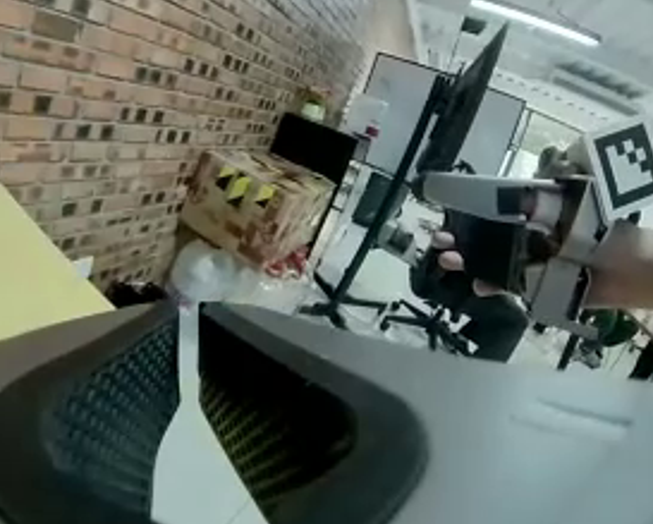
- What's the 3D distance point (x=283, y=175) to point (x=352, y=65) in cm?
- 152 cm
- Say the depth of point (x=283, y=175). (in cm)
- 146 cm
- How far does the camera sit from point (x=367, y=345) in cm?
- 10 cm
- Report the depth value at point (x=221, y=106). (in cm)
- 120 cm
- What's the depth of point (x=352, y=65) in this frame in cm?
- 248 cm
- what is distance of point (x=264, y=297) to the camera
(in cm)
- 149 cm
